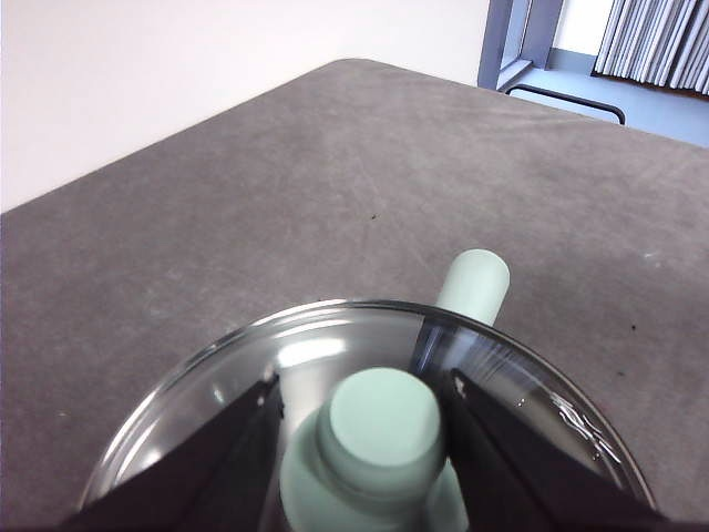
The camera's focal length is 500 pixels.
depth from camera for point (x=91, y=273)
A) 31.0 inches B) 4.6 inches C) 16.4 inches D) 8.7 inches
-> C
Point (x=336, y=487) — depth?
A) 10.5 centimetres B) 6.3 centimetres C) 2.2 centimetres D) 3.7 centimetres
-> A
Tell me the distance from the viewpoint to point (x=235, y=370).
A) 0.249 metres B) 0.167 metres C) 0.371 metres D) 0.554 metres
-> B
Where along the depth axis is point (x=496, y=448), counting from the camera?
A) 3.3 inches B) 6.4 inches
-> A
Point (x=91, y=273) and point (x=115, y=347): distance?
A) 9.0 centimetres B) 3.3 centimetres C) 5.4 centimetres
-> A
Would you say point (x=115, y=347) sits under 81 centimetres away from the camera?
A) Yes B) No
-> A
